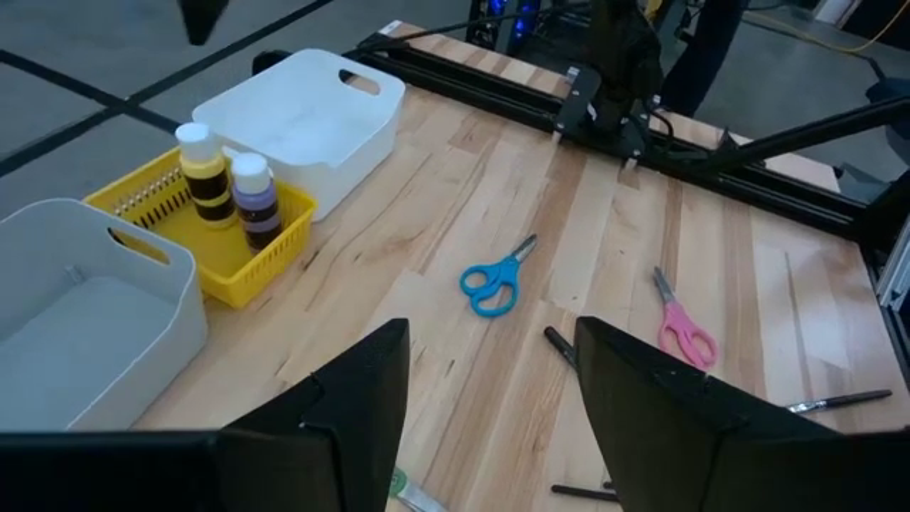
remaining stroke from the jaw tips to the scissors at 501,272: 32.7 centimetres
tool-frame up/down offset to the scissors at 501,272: Down: 11.1 centimetres
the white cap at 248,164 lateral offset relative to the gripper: Left: 17.4 centimetres
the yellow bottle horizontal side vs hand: Left
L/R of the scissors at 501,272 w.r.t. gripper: Right
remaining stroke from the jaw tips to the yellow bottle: 29.0 centimetres
